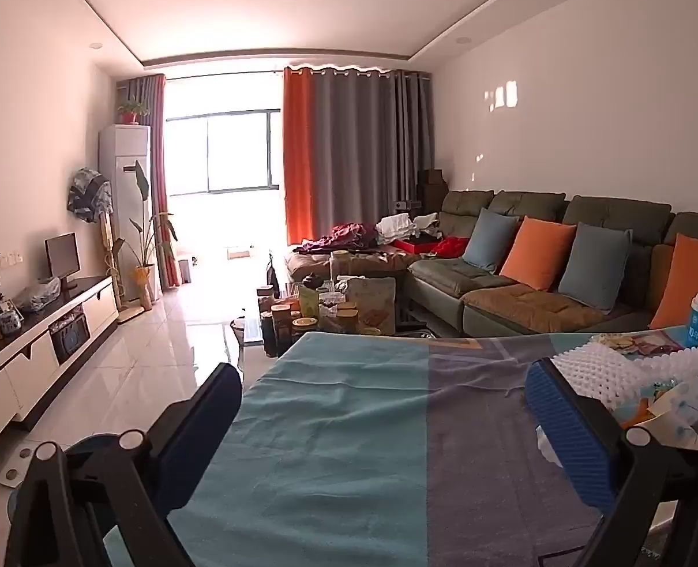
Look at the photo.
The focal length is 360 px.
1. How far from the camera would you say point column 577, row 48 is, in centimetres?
156.0 centimetres
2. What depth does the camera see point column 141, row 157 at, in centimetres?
285.8 centimetres
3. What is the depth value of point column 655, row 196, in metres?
1.289 metres
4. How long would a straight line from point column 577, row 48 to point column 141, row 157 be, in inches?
147.5 inches
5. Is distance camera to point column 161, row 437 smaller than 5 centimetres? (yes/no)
no
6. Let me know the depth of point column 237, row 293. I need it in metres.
3.343 metres
